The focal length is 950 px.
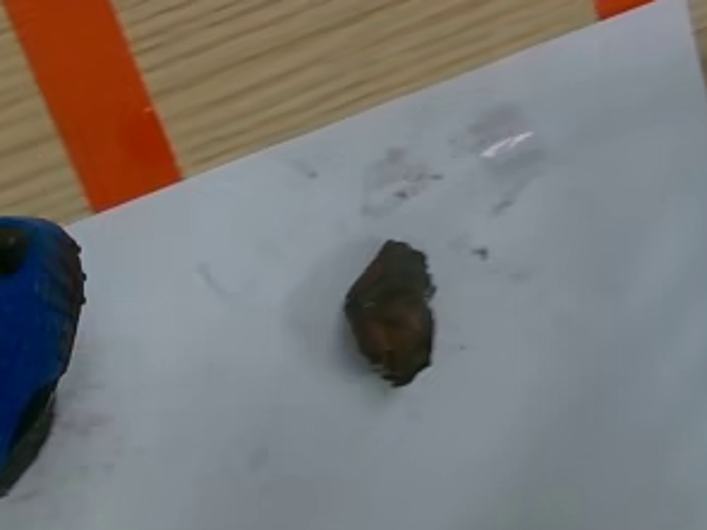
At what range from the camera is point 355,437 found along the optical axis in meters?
0.213

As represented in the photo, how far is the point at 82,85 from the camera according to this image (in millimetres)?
190

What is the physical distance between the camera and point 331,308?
8.13 inches

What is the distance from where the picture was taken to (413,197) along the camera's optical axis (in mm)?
205

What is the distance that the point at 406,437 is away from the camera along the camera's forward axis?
0.704 feet

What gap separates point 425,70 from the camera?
0.661 feet

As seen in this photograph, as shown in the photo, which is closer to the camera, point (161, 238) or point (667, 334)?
point (161, 238)

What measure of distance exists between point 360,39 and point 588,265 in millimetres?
72

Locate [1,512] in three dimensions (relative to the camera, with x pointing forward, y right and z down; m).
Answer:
(0.202, -0.076, 0.053)

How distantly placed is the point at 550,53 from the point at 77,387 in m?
0.124

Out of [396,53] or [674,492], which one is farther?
[674,492]

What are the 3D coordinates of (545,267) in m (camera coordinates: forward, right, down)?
(0.213, 0.043, 0.000)

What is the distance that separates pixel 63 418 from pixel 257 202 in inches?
2.44

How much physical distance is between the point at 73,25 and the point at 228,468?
0.327ft

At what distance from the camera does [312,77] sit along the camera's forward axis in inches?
7.78

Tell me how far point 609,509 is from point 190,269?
0.377ft

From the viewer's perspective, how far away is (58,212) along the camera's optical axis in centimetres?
19.4

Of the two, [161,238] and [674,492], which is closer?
[161,238]

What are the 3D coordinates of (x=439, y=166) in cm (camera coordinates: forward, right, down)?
(20.5, 1.9, -2.1)

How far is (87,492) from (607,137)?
0.138 meters

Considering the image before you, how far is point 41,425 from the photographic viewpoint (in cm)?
19.8
